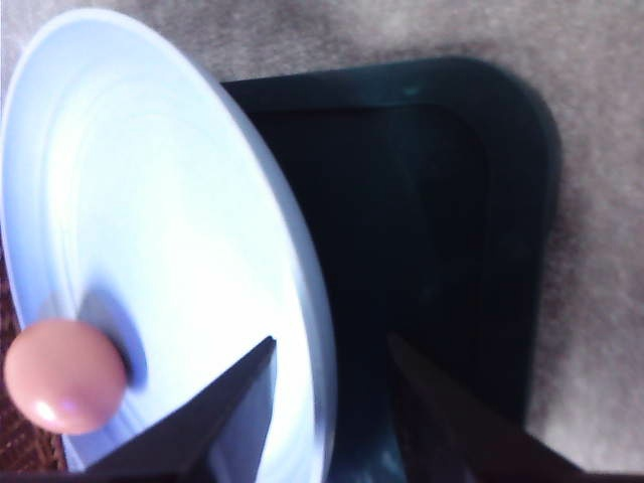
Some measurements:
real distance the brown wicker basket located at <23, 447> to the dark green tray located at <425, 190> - 31.0 cm
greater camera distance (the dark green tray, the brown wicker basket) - the brown wicker basket
